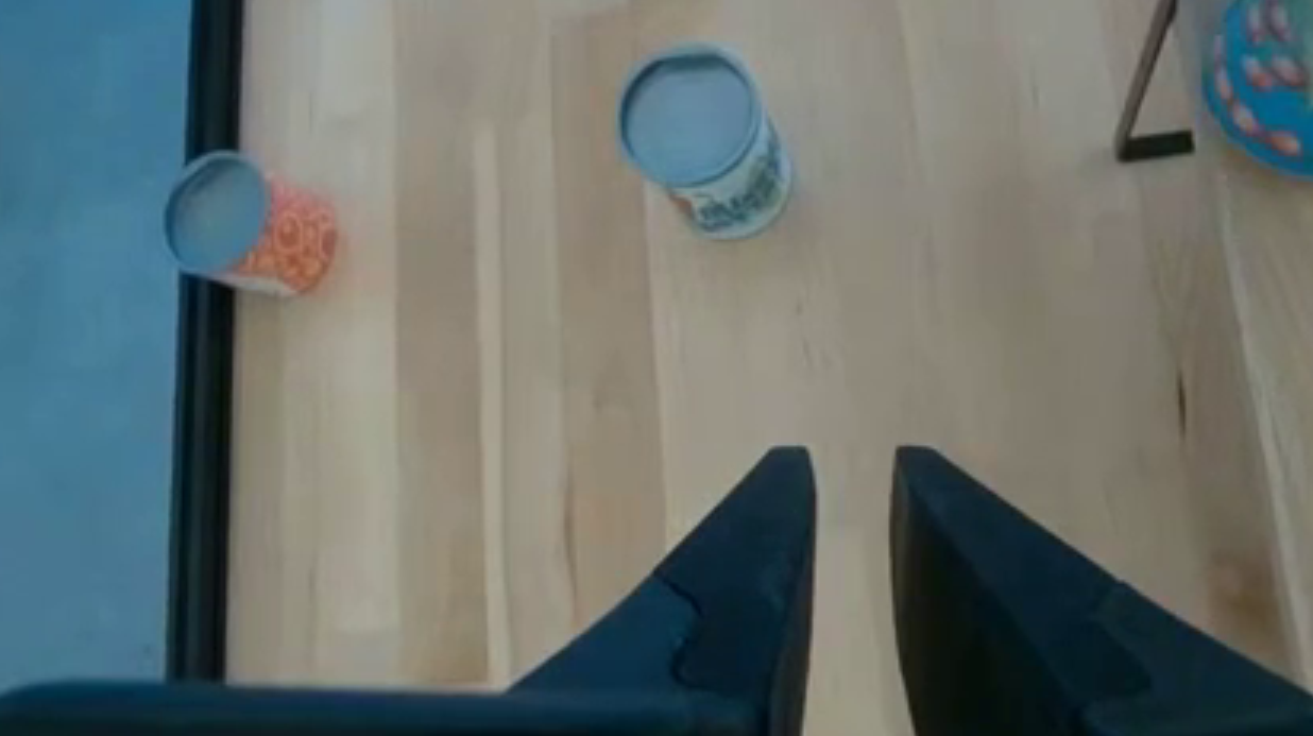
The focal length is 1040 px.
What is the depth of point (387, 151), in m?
0.572
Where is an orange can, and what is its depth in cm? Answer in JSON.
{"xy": [250, 227], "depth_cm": 51.6}
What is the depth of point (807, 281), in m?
0.504
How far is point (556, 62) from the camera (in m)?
0.561
